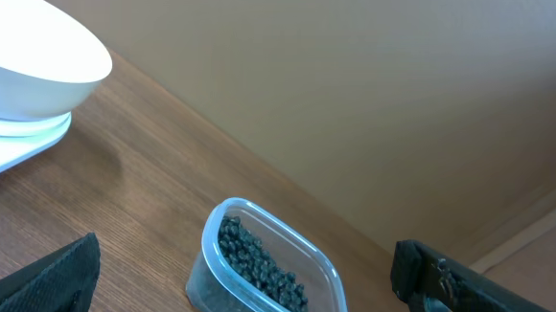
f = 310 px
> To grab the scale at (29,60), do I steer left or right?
That's left.
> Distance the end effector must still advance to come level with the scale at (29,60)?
Close to 270 millimeters.
